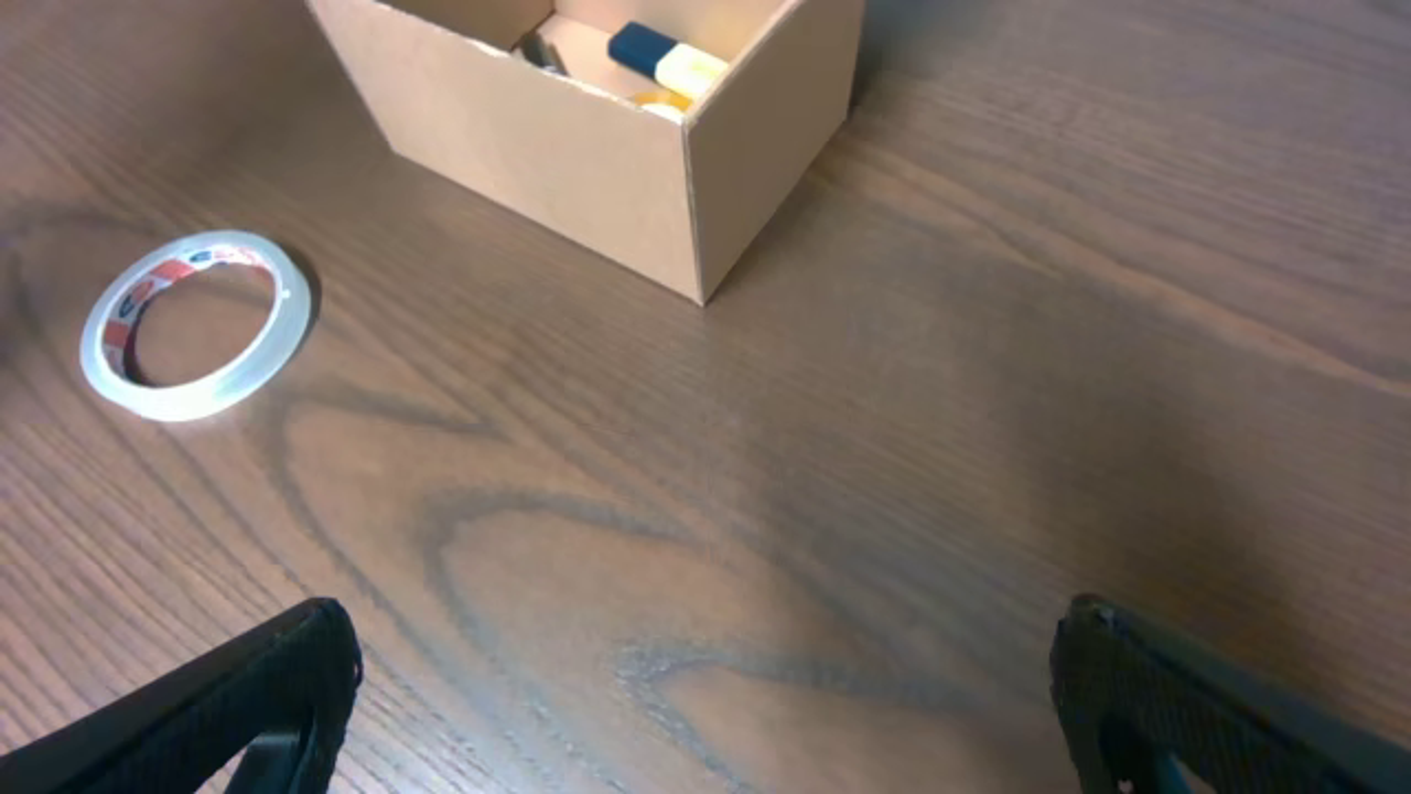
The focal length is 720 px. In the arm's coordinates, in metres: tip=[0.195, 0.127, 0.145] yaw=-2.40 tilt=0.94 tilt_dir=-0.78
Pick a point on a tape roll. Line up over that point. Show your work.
Tape roll: pixel (168, 404)
Spot straight below the gripper: (733, 739)
Gap right in the picture ≈ -0.233 m
Gap up in the picture ≈ 0.124 m
Picture right, in the arm's axes = (cos(yaw), sin(yaw)) = (cos(-2.40), sin(-2.40)) = (-0.737, -0.675)
Picture up, in the arm's axes = (-sin(yaw), cos(yaw)) = (0.675, -0.737)
Move = gap right * picture right + gap up * picture up = -0.233 * (-0.737, -0.675) + 0.124 * (0.675, -0.737) = (0.255, 0.066) m
New position = tip + move = (0.195, 0.127) + (0.255, 0.066) = (0.450, 0.193) m
Length of the move = sqrt(0.255^2 + 0.066^2) = 0.263 m
Lined up before moving (within 0.02 m)? 0.263 >= 0.02, so no
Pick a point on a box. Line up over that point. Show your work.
Box: pixel (658, 188)
Spot straight below the gripper: (733, 739)
Gap right in the picture ≈ -0.022 m
Gap up in the picture ≈ 0.175 m
Picture right, in the arm's axes = (cos(yaw), sin(yaw)) = (cos(-2.40), sin(-2.40)) = (-0.737, -0.675)
Picture up, in the arm's axes = (-sin(yaw), cos(yaw)) = (0.675, -0.737)
Move = gap right * picture right + gap up * picture up = -0.022 * (-0.737, -0.675) + 0.175 * (0.675, -0.737) = (0.134, -0.114) m
New position = tip + move = (0.195, 0.127) + (0.134, -0.114) = (0.329, 0.013) m
Length of the move = sqrt(0.134^2 + (-0.114)^2) = 0.176 m
Lined up before moving (within 0.02 m)? 0.176 >= 0.02, so no
